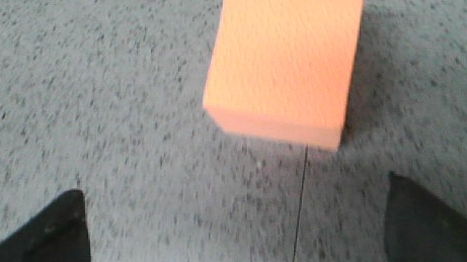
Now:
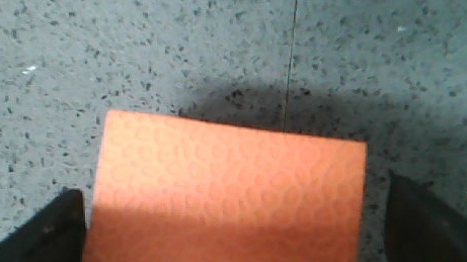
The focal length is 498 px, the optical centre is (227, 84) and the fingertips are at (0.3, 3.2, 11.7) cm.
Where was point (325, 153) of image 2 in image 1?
[340, 1]
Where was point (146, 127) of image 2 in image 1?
out of view
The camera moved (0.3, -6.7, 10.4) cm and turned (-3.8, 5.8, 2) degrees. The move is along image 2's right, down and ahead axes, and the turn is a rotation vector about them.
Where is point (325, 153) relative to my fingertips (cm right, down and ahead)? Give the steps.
Same point in image 1: (340, 1)
Lens distortion: small
With the camera's turn undone = (340, 1) rotated by (3.8, -5.8, -2) degrees = (286, -35)
Shift in y = -35 - 153 = -188 px
Pixels from centre = -35 - 84 = -119 px
Depth = (focal length * move down - pixels from centre * move ahead) / shift = (498 * (-6.7) - (-119) * 10.4) / (-188) = (-3336.6 - (-1237.6)) / (-188) = -2099 / (-188) = 11.2 cm
Right of the camera = (x - centre x) * depth / focal length = (325 - 227) * 11.2 / 498 = 2.2 cm
Down from the camera = (y - centre y) * depth / focal length = (153 - 84) * 11.2 / 498 = 1.6 cm
From the fingertips = (right, down, depth) - fingertips = (2.2, 1.6, 11.2) - (0.3, 3.2, 11.7) = (1.9, -1.6, -0.5) cm
Would closing now pinch that exact spot? maybe
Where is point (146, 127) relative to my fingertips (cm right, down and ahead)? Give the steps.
Same point in image 1: out of view, so can't triangulate
Estimated depth: about 11.6 cm
Right of the camera = (x - centre x) * depth / focal length = (146 - 227) * 11.6 / 498 = -1.9 cm
Down from the camera = (y - centre y) * depth / focal length = (127 - 84) * 11.6 / 498 = 1.0 cm
From the fingertips = (right, down, depth) - fingertips = (-1.9, 1.0, 11.6) - (0.3, 3.2, 11.7) = (-2.2, -2.2, -0.1) cm
Would closing now pinch that exact spot? no
